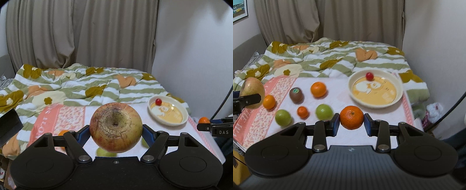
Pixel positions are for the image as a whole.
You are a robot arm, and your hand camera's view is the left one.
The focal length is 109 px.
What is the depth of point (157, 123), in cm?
40.5
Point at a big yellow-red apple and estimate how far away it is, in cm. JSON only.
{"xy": [115, 127], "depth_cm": 12.1}
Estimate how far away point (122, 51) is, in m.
1.422
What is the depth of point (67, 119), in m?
0.377
